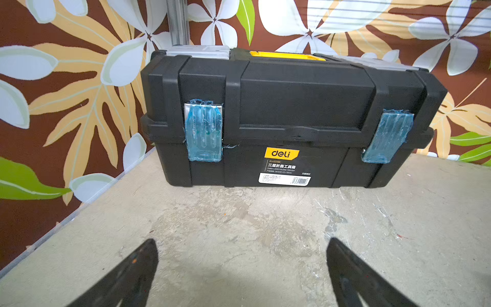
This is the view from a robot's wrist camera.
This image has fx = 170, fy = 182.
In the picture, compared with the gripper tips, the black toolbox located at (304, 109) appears higher.
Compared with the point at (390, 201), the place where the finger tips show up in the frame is lower.
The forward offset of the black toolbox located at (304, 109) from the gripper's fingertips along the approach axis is 6.2 inches.
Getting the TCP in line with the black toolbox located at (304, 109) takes 3.0 inches right and 1.3 inches up.
